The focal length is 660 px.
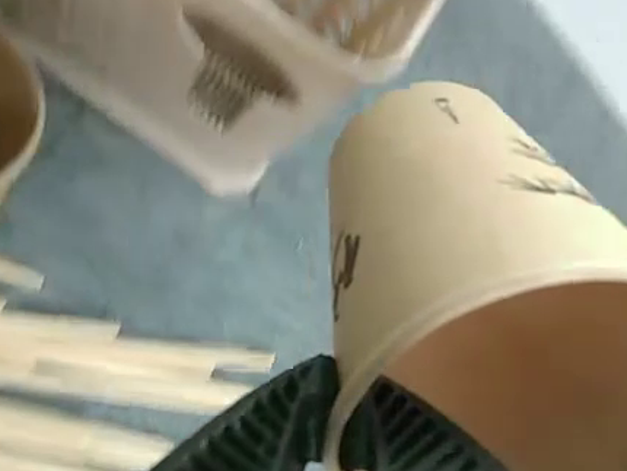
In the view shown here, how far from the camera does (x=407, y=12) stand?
225 mm

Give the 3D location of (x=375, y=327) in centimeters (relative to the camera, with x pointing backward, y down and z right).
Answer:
(-11.1, 1.6, 1.1)

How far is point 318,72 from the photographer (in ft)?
0.685

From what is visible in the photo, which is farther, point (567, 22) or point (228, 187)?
point (567, 22)

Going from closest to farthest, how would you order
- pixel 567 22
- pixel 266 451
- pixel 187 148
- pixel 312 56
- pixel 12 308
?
pixel 266 451 → pixel 312 56 → pixel 12 308 → pixel 187 148 → pixel 567 22

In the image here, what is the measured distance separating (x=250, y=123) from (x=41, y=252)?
0.377 feet

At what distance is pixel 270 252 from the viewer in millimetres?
349

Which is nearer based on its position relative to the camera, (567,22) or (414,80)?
(414,80)

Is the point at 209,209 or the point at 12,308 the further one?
the point at 209,209

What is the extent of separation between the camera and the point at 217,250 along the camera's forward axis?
13.31 inches

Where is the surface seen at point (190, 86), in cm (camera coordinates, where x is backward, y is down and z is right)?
(-27.1, -5.9, -4.9)

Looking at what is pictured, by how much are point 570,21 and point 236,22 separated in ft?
1.055

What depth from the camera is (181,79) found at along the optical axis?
270 millimetres

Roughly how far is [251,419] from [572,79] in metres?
0.426

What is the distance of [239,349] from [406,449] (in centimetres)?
24.0

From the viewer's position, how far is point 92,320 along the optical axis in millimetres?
310

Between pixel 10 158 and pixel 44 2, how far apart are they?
6.5 cm

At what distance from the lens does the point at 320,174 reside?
1.208ft

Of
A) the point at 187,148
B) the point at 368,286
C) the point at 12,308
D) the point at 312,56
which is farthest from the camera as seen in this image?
the point at 187,148

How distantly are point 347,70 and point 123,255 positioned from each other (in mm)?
167

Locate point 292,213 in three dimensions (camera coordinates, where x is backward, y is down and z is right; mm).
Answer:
(-358, -12, -11)

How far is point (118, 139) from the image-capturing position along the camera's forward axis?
0.329 meters

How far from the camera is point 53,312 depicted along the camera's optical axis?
11.98 inches
